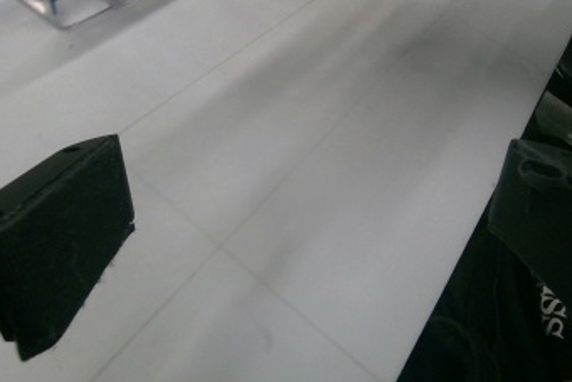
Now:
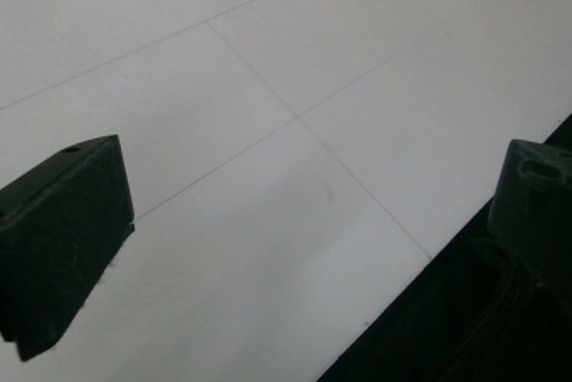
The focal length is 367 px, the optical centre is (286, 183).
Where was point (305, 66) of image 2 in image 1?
[222, 179]
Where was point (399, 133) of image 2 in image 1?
[335, 239]
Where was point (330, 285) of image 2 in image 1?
out of view
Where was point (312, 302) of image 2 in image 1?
out of view
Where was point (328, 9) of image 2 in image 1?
[241, 103]
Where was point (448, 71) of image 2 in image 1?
[376, 150]
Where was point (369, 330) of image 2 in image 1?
out of view
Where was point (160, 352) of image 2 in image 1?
out of view
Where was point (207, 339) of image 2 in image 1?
out of view
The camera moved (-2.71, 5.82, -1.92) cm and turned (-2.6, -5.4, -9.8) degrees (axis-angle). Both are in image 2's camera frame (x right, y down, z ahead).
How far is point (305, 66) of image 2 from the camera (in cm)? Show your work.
In image 1: (222, 179)
Lens distortion: small
Corrected for the turn = (222, 179) rotated by (2.6, 5.4, 9.8) degrees = (260, 155)
Shift in y = 155 - 66 = 89 px
Pixels from centre = 155 - 183 = -28 px
Depth = (focal length * move down - pixels from centre * move ahead) / shift = (367 * 5.82 - (-28) * (-1.92)) / 89 = (2135.94 - 53.76) / 89 = 2082.18 / 89 = 23.4 cm
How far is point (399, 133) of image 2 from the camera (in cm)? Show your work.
In image 1: (335, 239)
Lens distortion: small
Corrected for the turn = (335, 239) rotated by (2.6, 5.4, 9.8) degrees = (361, 233)
Shift in y = 233 - 133 = 100 px
Pixels from centre = 233 - 183 = 50 px
Depth = (focal length * move down - pixels from centre * move ahead) / shift = (367 * 5.82 - 50 * (-1.92)) / 100 = (2135.94 - (-96)) / 100 = 2231.94 / 100 = 22.3 cm
